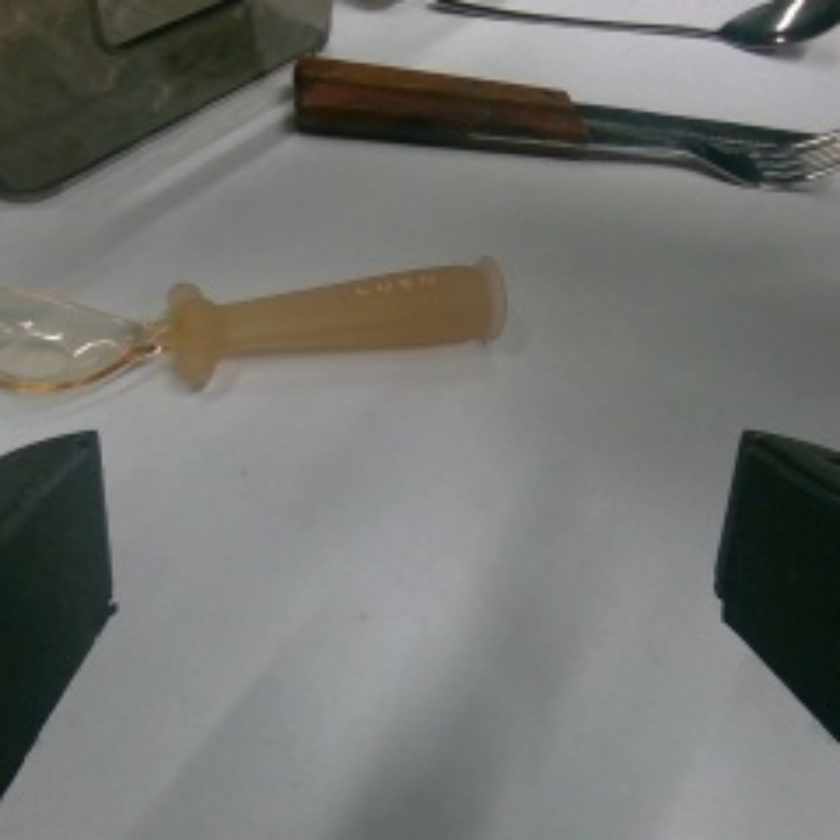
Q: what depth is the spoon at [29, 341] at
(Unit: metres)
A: 0.179 m
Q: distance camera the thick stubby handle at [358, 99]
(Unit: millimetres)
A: 249 mm
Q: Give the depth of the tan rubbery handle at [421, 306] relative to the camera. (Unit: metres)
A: 0.185 m
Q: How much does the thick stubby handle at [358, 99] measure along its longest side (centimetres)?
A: 9.7 cm
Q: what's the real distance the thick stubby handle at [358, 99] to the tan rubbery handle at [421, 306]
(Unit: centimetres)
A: 10.1 cm
